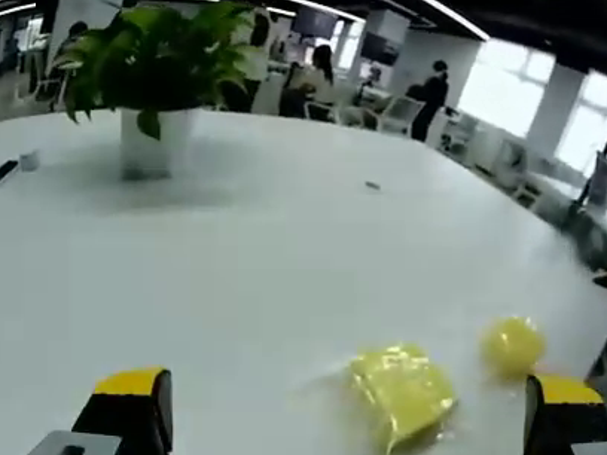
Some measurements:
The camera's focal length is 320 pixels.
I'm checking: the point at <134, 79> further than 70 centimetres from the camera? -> No
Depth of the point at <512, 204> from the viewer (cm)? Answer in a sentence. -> The point at <512, 204> appears at a camera distance of 94.6 centimetres.
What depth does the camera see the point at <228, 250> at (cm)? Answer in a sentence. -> The camera sees the point at <228, 250> at a depth of 40.4 centimetres.
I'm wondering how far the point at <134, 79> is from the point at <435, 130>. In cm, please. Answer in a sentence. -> A string stretched from the point at <435, 130> to the point at <134, 79> would measure 449.4 centimetres.
